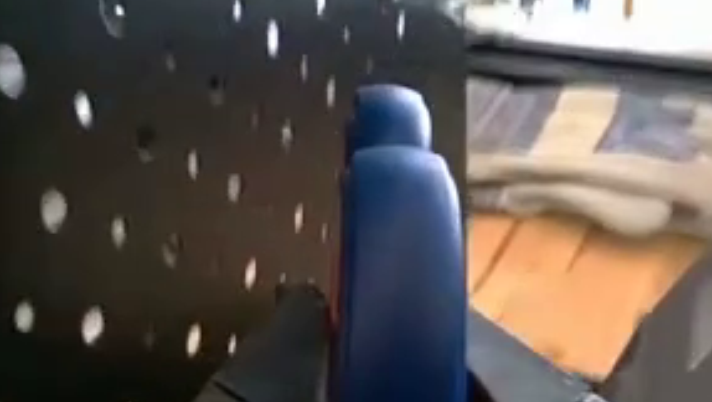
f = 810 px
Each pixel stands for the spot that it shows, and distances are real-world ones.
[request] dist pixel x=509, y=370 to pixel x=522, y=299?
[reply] 39.8 cm
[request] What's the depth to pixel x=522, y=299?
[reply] 47.0 cm
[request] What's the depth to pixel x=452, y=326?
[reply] 7.2 cm
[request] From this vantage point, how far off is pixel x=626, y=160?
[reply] 53.2 cm
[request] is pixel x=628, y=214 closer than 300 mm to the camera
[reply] no
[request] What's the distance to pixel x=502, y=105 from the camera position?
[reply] 63.4 cm
